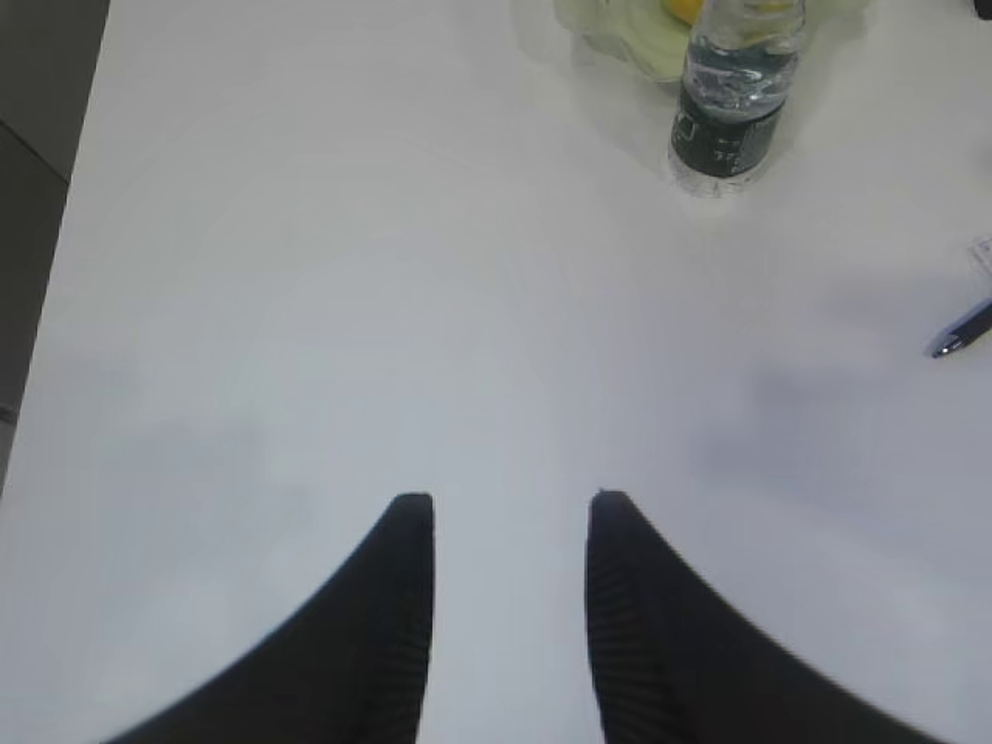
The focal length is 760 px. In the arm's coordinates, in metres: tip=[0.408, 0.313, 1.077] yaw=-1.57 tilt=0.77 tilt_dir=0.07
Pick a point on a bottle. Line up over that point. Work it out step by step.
Bottle: pixel (741, 55)
Where the gripper would land: (540, 632)
Gap right in the image ≈ 0.107 m
Gap up in the image ≈ 0.274 m
Image right, in the arm's axes = (cos(yaw), sin(yaw)) = (cos(-1.57), sin(-1.57)) = (0.001, -1.000)
Image up, in the arm's axes = (-sin(yaw), cos(yaw)) = (1.000, 0.001)
Move = gap right * image right + gap up * image up = 0.107 * (0.001, -1.000) + 0.274 * (1.000, 0.001) = (0.274, -0.107) m
Target = tip + move = (0.408, 0.313) + (0.274, -0.107) = (0.682, 0.206) m
Distance to move = sqrt(0.274^2 + (-0.107)^2) = 0.294 m
Already lined up (within 0.02 m)? 0.294 >= 0.02, so no
